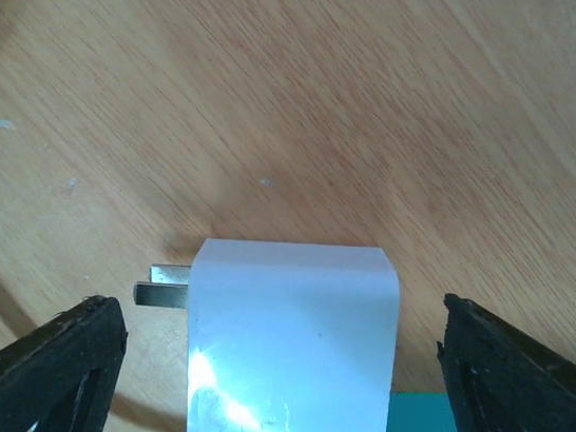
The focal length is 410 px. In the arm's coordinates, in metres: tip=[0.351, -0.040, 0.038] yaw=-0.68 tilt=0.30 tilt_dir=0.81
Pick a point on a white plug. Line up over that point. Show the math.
White plug: at (292, 341)
Going straight down, the gripper lands at: (279, 316)
Error right in the image: about 0.004 m
Error up in the image: about -0.006 m
Image right, in the arm's axes = (cos(yaw), sin(yaw)) = (cos(-0.68), sin(-0.68)) = (0.778, -0.629)
Image up, in the arm's axes = (-sin(yaw), cos(yaw)) = (0.629, 0.778)
Move = error right * image right + error up * image up = 0.004 * (0.778, -0.629) + (-0.006) * (0.629, 0.778) = (-0.001, -0.007) m
Target = tip + move = (0.351, -0.040) + (-0.001, -0.007) = (0.350, -0.047) m
Length of the move = sqrt((-0.001)^2 + (-0.007)^2) = 0.007 m
Lined up to begin with (within 0.02 m)? 0.007 < 0.02, so yes
